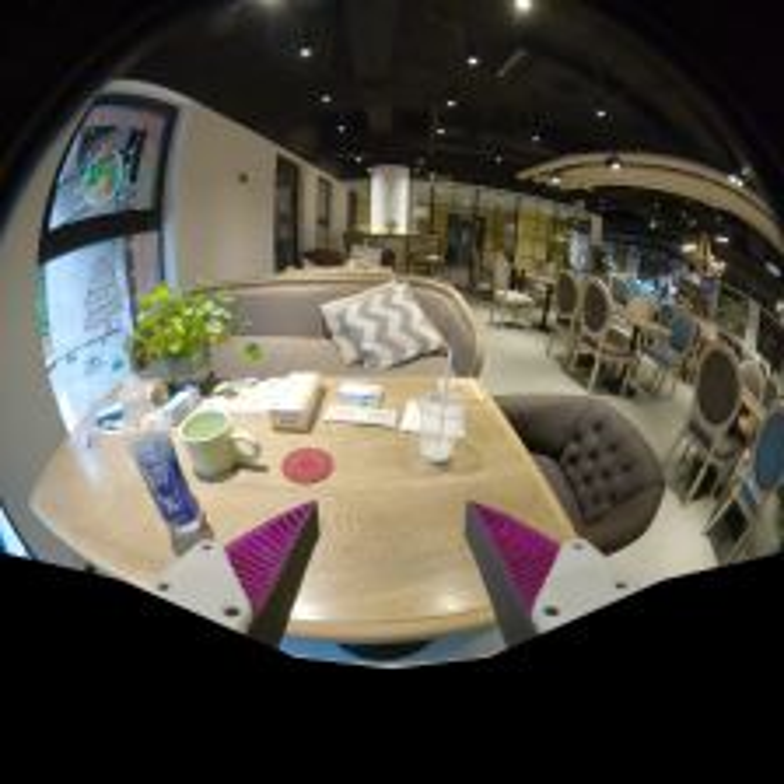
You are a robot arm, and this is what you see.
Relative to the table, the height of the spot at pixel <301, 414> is 4.0 cm.
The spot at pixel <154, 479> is 11.2 cm above the table.
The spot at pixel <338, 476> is 0.0 cm above the table.
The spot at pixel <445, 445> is 3.9 cm above the table.
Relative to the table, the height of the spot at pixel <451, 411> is 10.4 cm.
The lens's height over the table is 36.6 cm.
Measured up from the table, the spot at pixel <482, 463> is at 0.0 cm.
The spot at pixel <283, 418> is 3.2 cm above the table.
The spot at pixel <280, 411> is 4.5 cm above the table.
